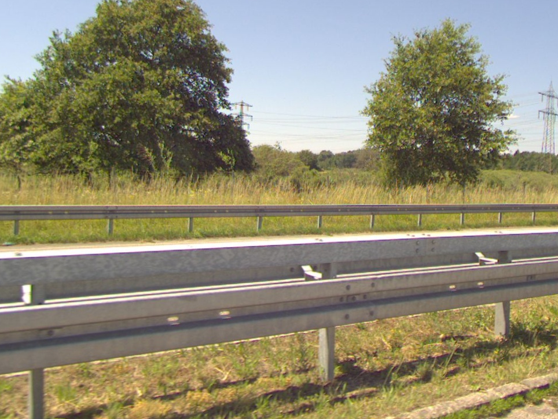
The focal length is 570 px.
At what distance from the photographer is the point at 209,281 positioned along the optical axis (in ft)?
13.5

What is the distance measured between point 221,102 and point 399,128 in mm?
14302

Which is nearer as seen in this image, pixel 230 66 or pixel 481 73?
pixel 481 73

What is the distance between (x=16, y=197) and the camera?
48.3 ft

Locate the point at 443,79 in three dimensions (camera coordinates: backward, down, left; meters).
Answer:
(-28.14, -6.29, -8.23)

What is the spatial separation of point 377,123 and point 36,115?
66.0 ft

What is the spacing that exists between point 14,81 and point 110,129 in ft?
22.1

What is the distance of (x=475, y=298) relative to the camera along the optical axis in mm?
4589

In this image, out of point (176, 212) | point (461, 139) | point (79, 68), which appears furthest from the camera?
point (79, 68)

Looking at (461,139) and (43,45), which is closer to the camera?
(461,139)

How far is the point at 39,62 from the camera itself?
3561cm

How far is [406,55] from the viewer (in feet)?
103

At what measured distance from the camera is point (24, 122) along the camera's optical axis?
3457 cm

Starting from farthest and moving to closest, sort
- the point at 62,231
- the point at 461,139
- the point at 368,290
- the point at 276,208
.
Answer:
the point at 461,139 > the point at 276,208 > the point at 62,231 > the point at 368,290

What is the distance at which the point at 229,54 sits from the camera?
122 feet

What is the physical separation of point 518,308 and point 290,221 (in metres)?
10.9

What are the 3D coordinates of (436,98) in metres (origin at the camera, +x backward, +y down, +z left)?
(-30.05, -5.67, -8.40)

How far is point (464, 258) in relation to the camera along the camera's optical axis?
5473 mm

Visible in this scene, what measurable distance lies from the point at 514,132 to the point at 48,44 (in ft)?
92.1

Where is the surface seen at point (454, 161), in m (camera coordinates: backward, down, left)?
(-30.73, -2.51, -9.54)

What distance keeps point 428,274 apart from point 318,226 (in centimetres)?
1154

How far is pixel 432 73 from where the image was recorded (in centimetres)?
2933

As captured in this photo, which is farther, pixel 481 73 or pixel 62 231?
pixel 481 73
